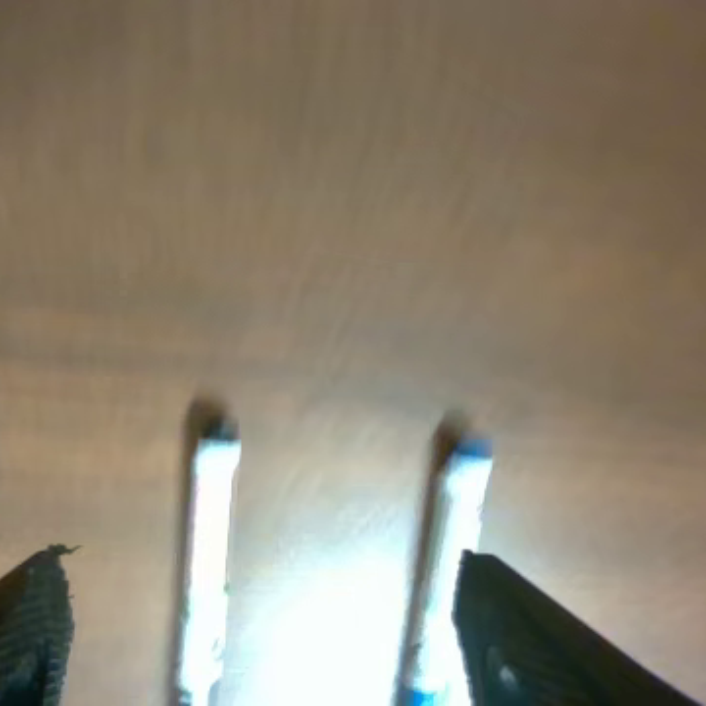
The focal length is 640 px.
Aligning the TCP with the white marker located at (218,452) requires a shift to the left.
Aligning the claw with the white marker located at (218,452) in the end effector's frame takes 19 mm to the left and 62 mm down.
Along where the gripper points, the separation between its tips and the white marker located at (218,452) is 129 mm.
